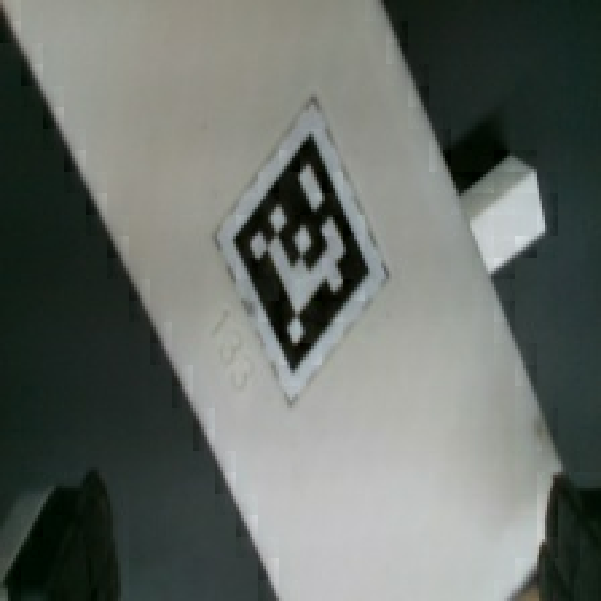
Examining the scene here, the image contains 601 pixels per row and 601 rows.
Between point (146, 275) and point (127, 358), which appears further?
point (127, 358)

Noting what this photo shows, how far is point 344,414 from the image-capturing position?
0.089 meters

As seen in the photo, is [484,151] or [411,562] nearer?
[411,562]

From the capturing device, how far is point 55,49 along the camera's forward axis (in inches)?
3.08

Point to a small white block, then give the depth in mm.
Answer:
(497, 202), 229 mm

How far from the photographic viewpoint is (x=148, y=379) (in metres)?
0.274

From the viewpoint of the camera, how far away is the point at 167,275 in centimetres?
8.4

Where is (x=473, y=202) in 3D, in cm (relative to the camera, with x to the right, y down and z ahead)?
(9.6, -3.0, 24.2)

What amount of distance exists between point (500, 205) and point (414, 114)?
0.557 ft

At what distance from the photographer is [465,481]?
9.0cm

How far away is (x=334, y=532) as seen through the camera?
0.301 ft

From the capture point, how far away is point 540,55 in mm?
242

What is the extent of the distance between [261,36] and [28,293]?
250 millimetres

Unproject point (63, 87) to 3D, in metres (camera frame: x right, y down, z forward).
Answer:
(-0.045, -0.022, 0.079)

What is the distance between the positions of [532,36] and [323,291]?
0.215m

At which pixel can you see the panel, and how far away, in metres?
(403, 403), 0.089 metres

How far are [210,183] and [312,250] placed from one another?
0.069 feet

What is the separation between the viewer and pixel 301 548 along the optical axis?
92 mm

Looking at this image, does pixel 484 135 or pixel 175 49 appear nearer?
pixel 175 49
